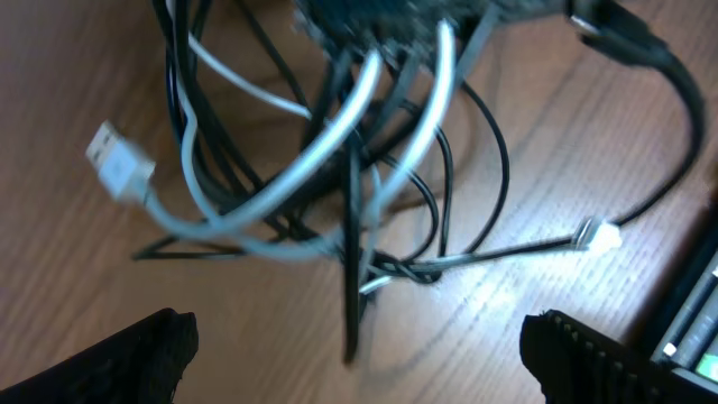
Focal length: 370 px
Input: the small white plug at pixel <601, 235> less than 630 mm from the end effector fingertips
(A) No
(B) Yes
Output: B
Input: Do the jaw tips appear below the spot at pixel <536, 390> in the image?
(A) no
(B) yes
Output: A
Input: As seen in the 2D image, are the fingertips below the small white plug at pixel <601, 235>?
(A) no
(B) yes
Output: B
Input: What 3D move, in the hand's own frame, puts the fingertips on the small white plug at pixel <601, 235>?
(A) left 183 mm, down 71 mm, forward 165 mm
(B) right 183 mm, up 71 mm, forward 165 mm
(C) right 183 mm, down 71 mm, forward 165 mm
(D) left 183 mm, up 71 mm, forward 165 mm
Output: C
